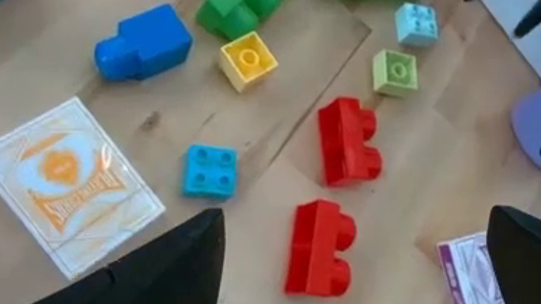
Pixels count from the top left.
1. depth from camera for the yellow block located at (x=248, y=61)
approx. 351 mm
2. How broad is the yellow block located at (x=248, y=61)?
approx. 37 mm
